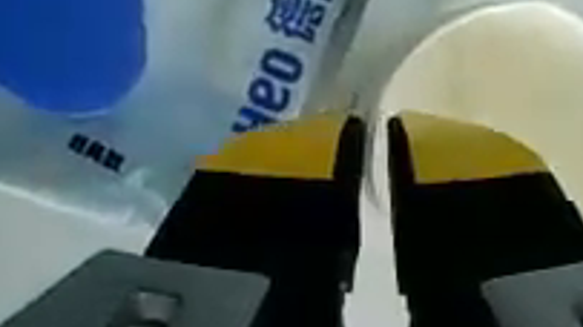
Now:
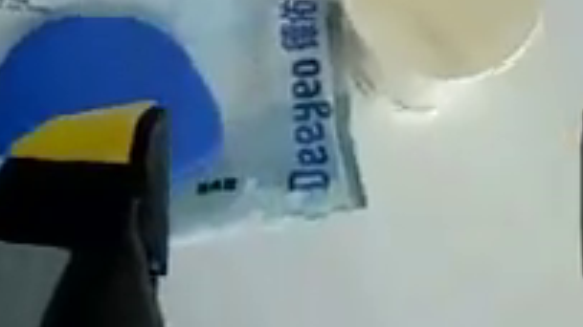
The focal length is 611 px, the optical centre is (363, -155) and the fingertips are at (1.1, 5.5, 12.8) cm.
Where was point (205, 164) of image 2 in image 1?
[99, 116]
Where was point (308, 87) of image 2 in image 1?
[272, 94]
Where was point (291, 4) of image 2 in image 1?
out of view
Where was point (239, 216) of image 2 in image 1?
[110, 205]
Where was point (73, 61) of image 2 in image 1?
out of view
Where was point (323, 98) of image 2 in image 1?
[282, 120]
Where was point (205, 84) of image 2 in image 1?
[143, 11]
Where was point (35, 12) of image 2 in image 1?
out of view
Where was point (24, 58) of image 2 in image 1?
out of view
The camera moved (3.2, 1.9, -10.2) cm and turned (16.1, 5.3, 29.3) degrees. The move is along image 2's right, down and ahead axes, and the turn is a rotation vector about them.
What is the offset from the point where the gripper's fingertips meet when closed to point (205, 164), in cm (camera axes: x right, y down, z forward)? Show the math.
Same point in image 1: (99, 116)
Lens distortion: large, but it has little effect on this depth
With the camera's turn undone = (99, 116) rotated by (-16.1, -5.3, -29.3) degrees = (228, 517)
Shift in y = 517 - 164 = 353 px
Pixels from centre = 517 - (-155) = 672 px
Depth = (focal length · move down - pixels from centre · move ahead) / shift = (611 · 1.9 - 672 · (-10.2)) / 353 = (1160.9 - (-6854.4)) / 353 = 8015.3 / 353 = 22.7 cm
Right of the camera ≈ -6.7 cm
Down from the camera ≈ 13.6 cm
Offset = (right, down, depth) - fingertips = (-6.7, 13.6, 22.7) - (1.1, 5.5, 12.8) = (-7.8, 8.1, 9.9) cm
Between the fingers? no
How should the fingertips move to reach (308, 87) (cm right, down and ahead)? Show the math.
Same point in image 1: (272, 94)
Lens distortion: large, but it has little effect on this depth
With the camera's turn undone = (272, 94) rotated by (-16.1, -5.3, -29.3) degrees = (403, 355)
Shift in y = 355 - 87 = 268 px
Pixels from centre = 355 - (-155) = 510 px
Depth = (focal length · move down - pixels from centre · move ahead) / shift = (611 · 1.9 - 510 · (-10.2)) / 268 = (1160.9 - (-5202)) / 268 = 6362.9 / 268 = 23.7 cm
Right of the camera ≈ -2.3 cm
Down from the camera ≈ 10.0 cm
Offset = (right, down, depth) - fingertips = (-2.3, 10.0, 23.7) - (1.1, 5.5, 12.8) = (-3.4, 4.5, 10.9) cm
Between the fingers? no
